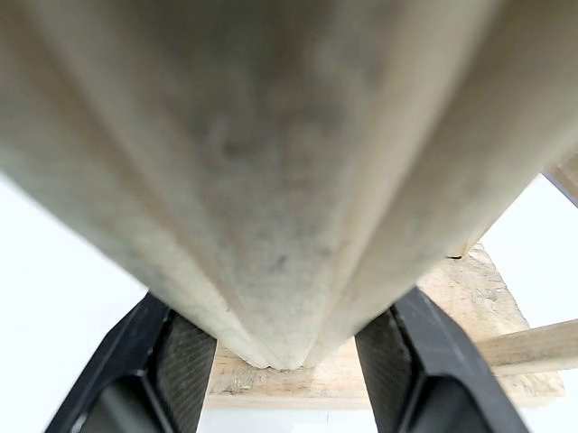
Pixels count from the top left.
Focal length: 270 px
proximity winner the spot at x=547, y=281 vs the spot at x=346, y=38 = The spot at x=346, y=38
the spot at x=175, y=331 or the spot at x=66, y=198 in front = The spot at x=66, y=198
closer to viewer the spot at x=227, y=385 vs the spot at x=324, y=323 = The spot at x=324, y=323
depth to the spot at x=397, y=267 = 5.5 cm
